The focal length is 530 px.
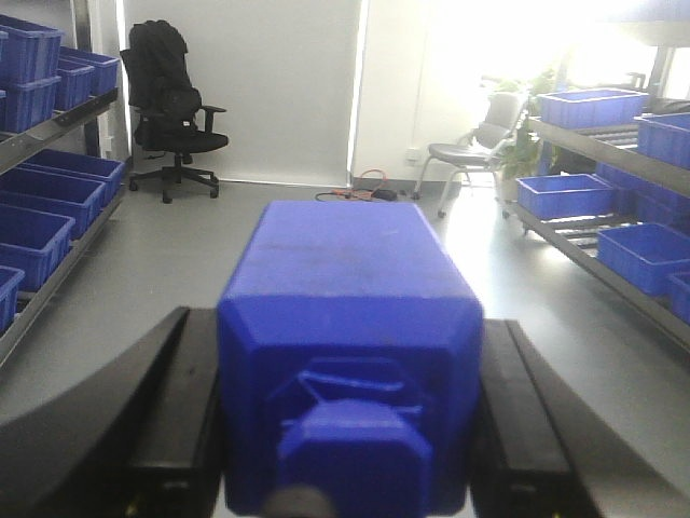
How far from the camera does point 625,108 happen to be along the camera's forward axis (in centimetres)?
274.7

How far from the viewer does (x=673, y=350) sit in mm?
2154

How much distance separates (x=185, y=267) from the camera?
255.4 centimetres

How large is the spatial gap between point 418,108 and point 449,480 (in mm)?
3883

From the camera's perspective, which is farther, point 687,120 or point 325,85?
point 325,85

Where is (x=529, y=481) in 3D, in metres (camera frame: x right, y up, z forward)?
(0.026, -0.032, 0.069)

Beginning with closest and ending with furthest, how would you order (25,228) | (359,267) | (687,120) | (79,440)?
1. (79,440)
2. (359,267)
3. (25,228)
4. (687,120)

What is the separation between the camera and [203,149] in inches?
135.76

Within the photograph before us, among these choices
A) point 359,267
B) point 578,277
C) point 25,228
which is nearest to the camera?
point 359,267

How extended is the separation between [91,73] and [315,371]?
2617mm

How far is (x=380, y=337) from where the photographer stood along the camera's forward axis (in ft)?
0.246

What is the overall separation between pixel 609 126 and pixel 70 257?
261.3cm

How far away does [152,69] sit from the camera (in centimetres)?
337.8

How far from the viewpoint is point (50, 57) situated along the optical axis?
71.89 inches

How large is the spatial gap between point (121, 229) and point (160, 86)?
1.014m

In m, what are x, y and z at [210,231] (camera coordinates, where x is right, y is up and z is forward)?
(-0.664, 0.019, 2.993)

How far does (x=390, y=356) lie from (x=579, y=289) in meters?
2.842

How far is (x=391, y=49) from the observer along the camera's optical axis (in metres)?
3.661

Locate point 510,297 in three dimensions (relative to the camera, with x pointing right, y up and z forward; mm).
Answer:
(846, -292, 2510)

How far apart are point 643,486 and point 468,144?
4008 mm

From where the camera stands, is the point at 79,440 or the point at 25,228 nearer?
the point at 79,440

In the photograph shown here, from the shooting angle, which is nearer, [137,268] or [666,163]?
[666,163]

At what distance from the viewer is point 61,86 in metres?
2.086
